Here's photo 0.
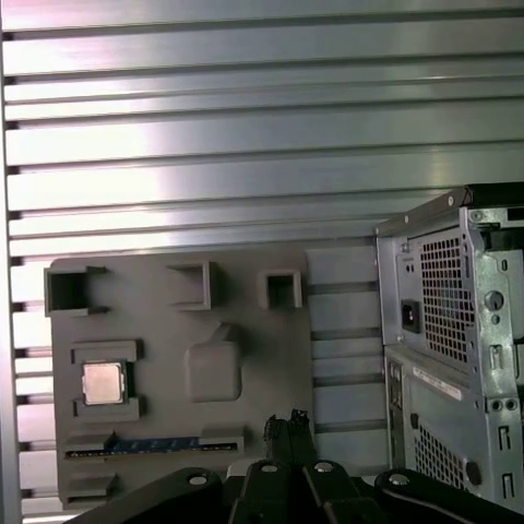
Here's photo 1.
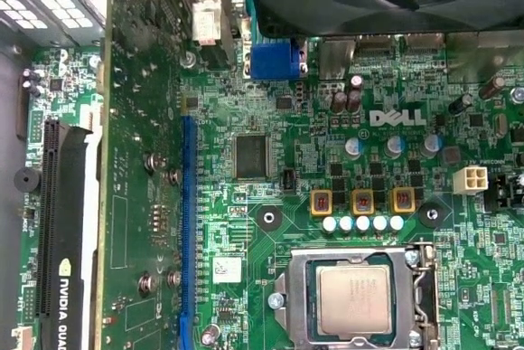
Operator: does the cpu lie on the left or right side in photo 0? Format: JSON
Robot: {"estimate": "left"}
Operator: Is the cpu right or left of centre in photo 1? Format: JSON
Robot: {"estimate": "right"}
